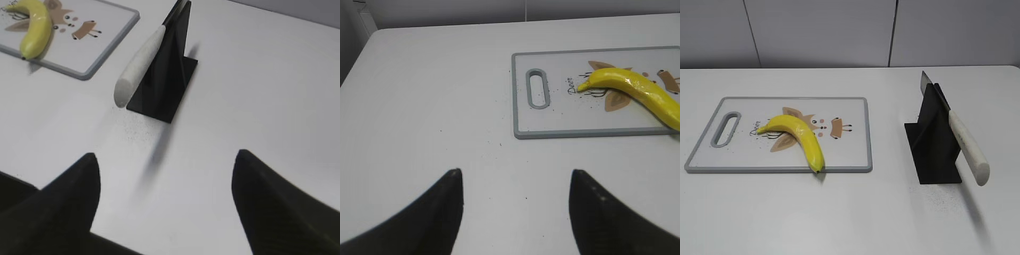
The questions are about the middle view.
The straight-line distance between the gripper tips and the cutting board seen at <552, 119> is 330 millimeters.
